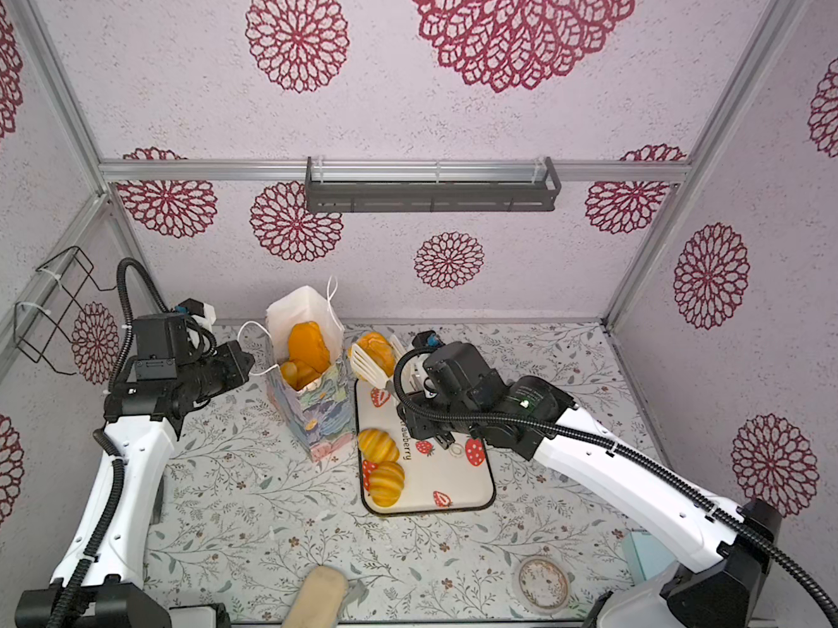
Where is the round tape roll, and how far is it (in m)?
(541, 585), 0.832 m
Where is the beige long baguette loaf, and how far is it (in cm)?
(318, 597), 79.2 cm
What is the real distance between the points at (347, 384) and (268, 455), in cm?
26.4
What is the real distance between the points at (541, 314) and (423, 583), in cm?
79.0
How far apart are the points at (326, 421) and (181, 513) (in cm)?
33.9
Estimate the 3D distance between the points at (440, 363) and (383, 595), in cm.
48.6
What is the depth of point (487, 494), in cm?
92.5
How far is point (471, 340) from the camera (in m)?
1.21
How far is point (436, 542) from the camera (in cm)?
88.0
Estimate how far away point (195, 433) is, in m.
1.03
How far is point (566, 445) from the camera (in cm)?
47.8
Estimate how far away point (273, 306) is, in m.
0.89
